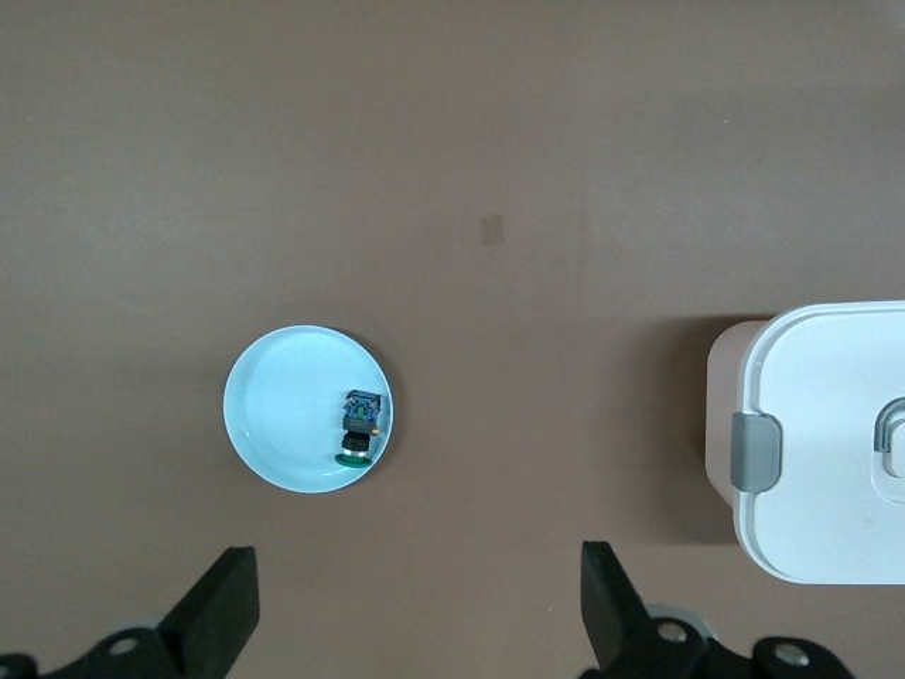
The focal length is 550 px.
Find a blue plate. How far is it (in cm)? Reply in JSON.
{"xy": [284, 410], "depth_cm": 60.6}
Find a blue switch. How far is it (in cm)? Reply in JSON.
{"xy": [361, 426], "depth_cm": 57.6}
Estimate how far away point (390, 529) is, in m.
0.621
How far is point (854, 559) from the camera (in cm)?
44.9
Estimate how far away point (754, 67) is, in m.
0.554
